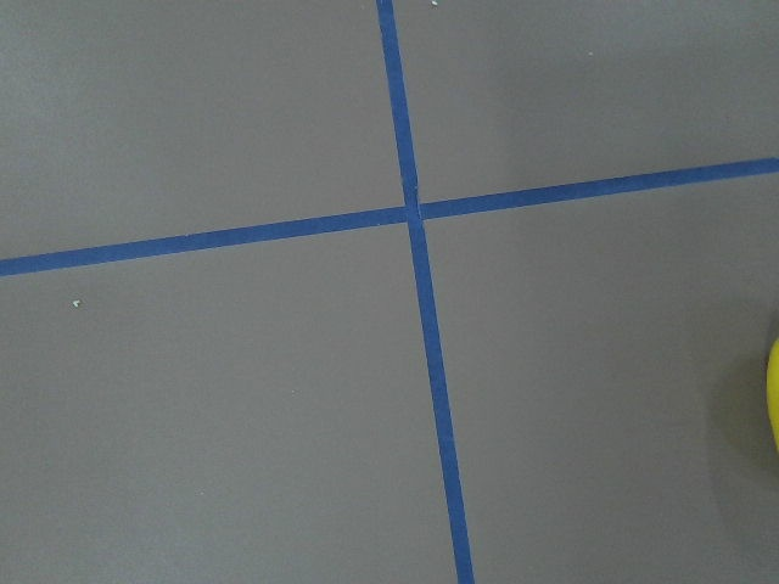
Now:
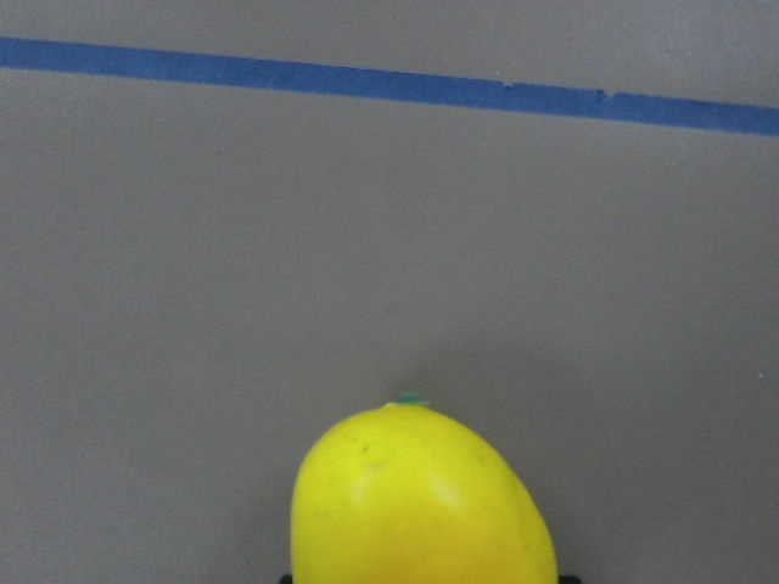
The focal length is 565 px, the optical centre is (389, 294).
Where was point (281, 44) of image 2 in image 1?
[664, 161]
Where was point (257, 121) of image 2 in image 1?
[661, 203]
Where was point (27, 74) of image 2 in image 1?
[544, 205]
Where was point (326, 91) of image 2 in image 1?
[691, 181]
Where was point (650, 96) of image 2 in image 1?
out of view
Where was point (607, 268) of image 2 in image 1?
out of view
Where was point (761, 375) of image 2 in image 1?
out of view
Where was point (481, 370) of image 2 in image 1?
out of view
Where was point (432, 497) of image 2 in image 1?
out of view
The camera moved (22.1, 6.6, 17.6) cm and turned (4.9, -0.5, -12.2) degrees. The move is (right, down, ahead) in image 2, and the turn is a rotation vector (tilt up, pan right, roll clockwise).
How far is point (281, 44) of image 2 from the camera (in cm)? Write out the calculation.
Same point in image 1: (664, 161)
Lens distortion: small
Corrected for the turn = (664, 161) rotated by (-4.9, 0.5, 12.2) degrees = (683, 271)
Parallax in x = 683 - 281 = 402 px
Pixels from centre = 683 - 389 = 294 px
Depth = (focal length · move right - pixels from centre · move ahead) / parallax = (565 · 22.1 - 294 · 17.6) / 402 = (12486.5 - 5174.4) / 402 = 7312.1 / 402 = 18.2 cm
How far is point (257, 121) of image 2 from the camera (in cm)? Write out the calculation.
Same point in image 1: (661, 203)
Lens distortion: small
Corrected for the turn = (661, 203) rotated by (-4.9, 0.5, 12.2) degrees = (673, 311)
Parallax in x = 673 - 257 = 416 px
Pixels from centre = 673 - 389 = 284 px
Depth = (focal length · move right - pixels from centre · move ahead) / parallax = (565 · 22.1 - 284 · 17.6) / 416 = (12486.5 - 4998.4) / 416 = 7488.1 / 416 = 18.0 cm
